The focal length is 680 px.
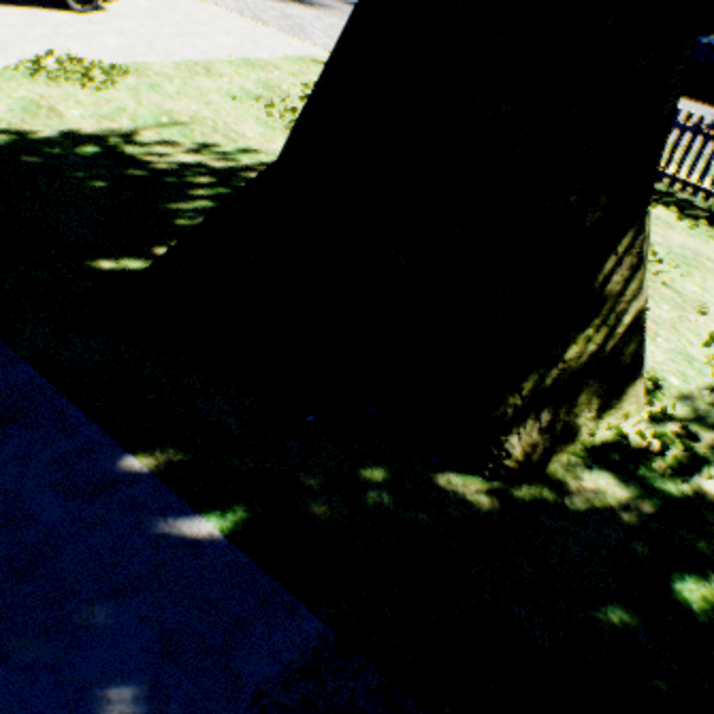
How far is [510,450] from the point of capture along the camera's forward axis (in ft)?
15.0

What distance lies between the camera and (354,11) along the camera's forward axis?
3.88m

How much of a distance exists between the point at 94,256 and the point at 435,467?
3380 millimetres

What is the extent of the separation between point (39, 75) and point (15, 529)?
25.0 feet

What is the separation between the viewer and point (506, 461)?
15.0ft

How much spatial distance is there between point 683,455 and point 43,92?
27.6 feet

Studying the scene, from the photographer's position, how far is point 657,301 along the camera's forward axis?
24.4ft

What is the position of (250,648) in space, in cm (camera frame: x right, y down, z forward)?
(-49, 135, 338)

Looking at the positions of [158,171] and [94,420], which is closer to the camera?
[94,420]

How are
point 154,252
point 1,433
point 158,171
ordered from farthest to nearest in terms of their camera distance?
1. point 158,171
2. point 154,252
3. point 1,433

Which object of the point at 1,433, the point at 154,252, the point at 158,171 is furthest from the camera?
the point at 158,171

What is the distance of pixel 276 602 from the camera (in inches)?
142

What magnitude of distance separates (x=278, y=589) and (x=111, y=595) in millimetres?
800

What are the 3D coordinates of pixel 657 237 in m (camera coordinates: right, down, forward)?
(4.16, -1.67, 9.09)

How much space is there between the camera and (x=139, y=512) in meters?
3.86

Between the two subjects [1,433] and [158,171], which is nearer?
[1,433]

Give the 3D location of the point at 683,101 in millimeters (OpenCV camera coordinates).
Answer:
(9521, -7482, 18798)

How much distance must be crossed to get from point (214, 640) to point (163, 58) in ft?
33.4

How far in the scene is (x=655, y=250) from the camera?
28.5 feet

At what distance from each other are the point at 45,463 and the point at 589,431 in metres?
3.70

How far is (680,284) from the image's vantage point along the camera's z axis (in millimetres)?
7947

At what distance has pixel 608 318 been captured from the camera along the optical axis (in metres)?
4.70
